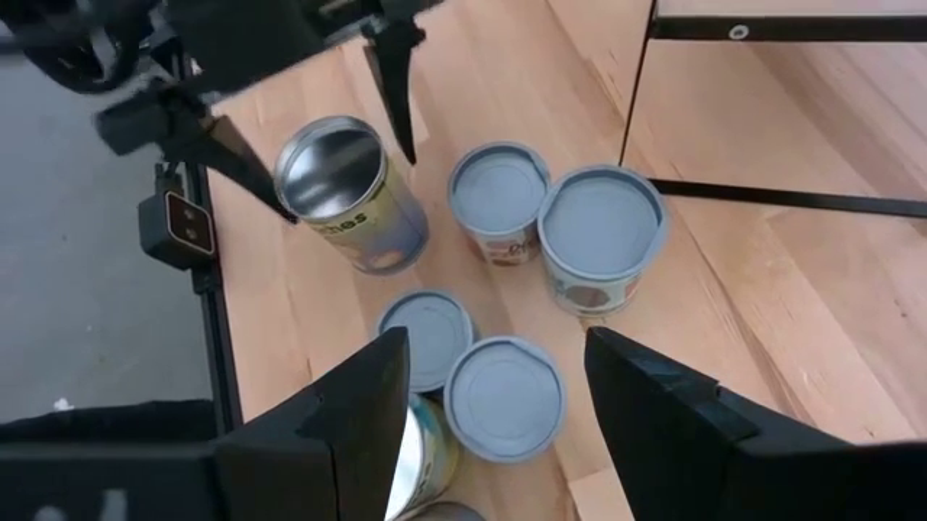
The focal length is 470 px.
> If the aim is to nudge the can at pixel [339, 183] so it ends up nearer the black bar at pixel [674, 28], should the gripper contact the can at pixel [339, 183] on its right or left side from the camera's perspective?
left
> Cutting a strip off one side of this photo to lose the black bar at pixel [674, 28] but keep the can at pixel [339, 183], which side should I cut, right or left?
right
